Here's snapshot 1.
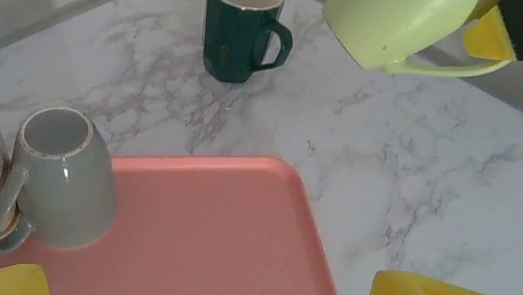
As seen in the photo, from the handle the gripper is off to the left.
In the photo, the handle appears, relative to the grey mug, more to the right.
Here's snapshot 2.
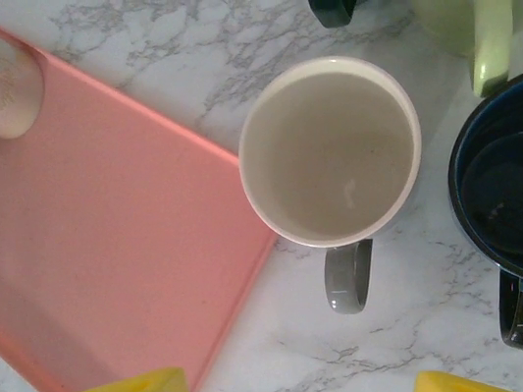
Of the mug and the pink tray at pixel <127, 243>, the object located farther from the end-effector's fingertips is the pink tray.
